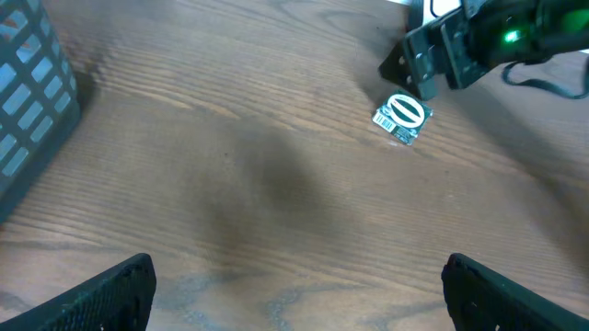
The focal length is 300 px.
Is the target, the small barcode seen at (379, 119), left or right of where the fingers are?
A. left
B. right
B. right
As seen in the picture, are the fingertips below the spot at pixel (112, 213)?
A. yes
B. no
A. yes
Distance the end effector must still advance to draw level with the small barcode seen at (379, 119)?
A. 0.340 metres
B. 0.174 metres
A. 0.340 metres
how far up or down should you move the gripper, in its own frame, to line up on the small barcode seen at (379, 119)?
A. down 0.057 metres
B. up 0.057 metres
A. down 0.057 metres
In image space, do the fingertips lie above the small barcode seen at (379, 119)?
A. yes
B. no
B. no
